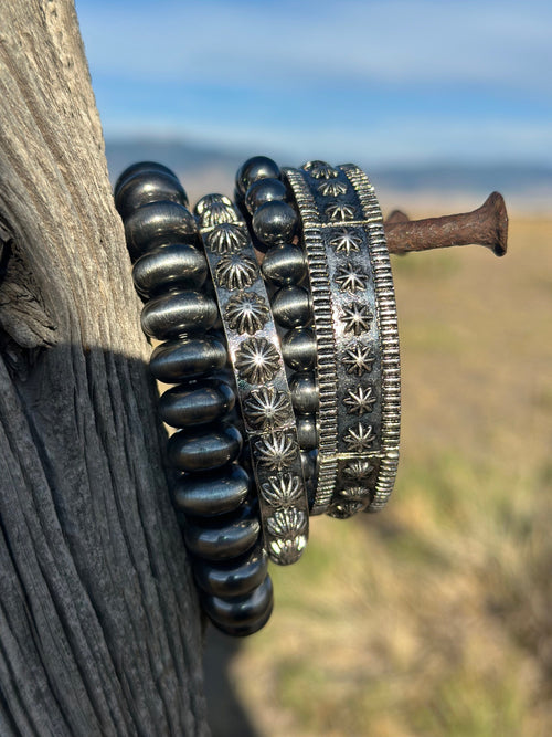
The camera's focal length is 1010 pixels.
the rusty nail camera range (inches) = 6.4
viewer distance to the stamped silver bracelet at <350, 337> (inches) = 6.1
estimated depth of the beaded bracelet strand at <194, 401> (inches) = 5.8
the rounded black bead at <188, 358> distance from viewpoint (inches) = 5.7
